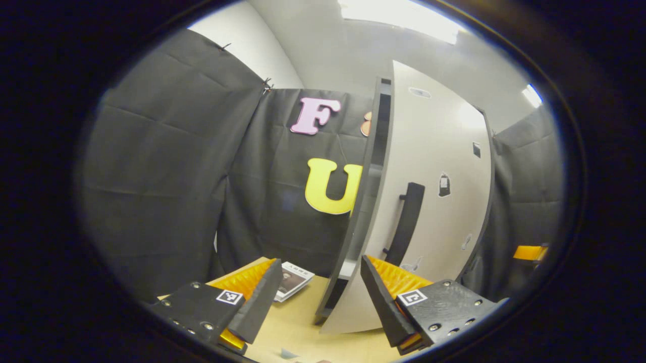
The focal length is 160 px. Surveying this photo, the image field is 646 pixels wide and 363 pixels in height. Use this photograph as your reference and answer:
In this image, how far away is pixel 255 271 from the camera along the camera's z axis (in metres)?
0.106

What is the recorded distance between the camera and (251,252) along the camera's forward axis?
915 millimetres

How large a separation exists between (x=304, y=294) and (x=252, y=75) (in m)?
1.794

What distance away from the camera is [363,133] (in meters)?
0.991

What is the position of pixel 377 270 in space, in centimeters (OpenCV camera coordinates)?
(4.7, 8.2, 11.1)

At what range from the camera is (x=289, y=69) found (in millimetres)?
2014

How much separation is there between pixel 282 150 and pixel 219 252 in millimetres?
969

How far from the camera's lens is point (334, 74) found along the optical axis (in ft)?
7.330

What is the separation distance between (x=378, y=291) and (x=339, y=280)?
369 mm

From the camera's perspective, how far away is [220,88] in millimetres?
764

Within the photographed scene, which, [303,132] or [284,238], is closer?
[284,238]

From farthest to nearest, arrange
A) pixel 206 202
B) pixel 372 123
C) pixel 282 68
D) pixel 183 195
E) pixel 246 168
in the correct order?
pixel 282 68, pixel 246 168, pixel 206 202, pixel 183 195, pixel 372 123

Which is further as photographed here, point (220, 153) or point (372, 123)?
point (220, 153)

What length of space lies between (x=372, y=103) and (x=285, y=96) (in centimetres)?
68.7

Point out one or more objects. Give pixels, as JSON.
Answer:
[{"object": "light wooden bench", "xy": [298, 328]}]

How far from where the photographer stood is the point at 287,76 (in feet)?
6.660

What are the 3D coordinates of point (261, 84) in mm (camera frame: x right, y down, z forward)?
(-532, -991, 1091)

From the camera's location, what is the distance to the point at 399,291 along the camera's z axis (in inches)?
2.85
